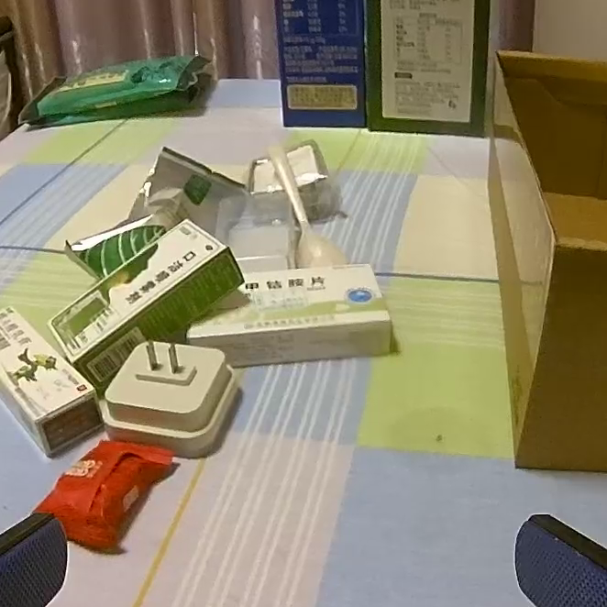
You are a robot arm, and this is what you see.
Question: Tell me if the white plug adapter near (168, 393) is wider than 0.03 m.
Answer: Yes.

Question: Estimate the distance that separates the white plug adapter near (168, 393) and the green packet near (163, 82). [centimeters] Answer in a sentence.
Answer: The segment joining the white plug adapter near (168, 393) and the green packet near (163, 82) has a length of 52.8 cm.

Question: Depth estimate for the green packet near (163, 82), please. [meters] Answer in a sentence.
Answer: From the lens, the green packet near (163, 82) is about 0.750 m away.

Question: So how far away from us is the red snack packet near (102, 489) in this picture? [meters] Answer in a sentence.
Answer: Looking through the camera, the red snack packet near (102, 489) is about 0.312 m away.

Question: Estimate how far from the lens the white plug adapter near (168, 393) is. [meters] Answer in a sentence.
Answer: The white plug adapter near (168, 393) lies at roughly 0.354 m from the camera.

